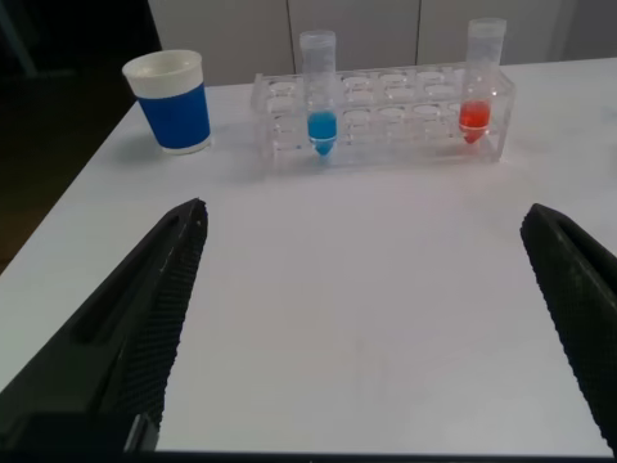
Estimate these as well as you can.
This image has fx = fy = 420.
Q1. how wide would u say the blue-and-white paper cup @ (166, 77) is
(in cm) Number only.
A1. 6.2

Q2. longest dimension the blue-and-white paper cup @ (166, 77)
(in cm) Number only.
A2. 10.6

Q3. From where this photo was taken, how far away is the blue-and-white paper cup @ (166, 77) (cm)? Number only.
A3. 39.5

